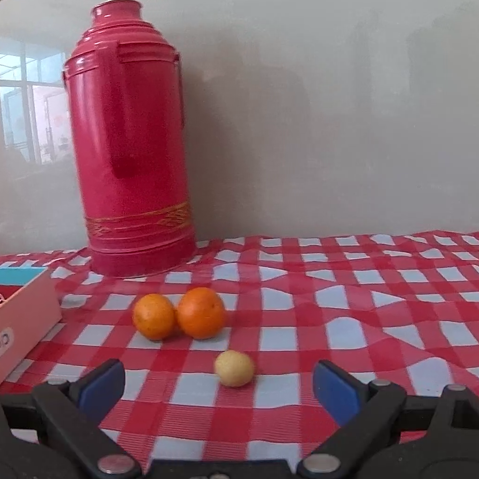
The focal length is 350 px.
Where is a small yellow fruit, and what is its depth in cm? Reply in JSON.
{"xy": [235, 367], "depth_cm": 20.7}
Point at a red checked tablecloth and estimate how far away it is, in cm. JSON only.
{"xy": [416, 315], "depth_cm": 25.4}
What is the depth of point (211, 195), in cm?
48.4
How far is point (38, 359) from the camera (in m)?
0.252
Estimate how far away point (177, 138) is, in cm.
37.4
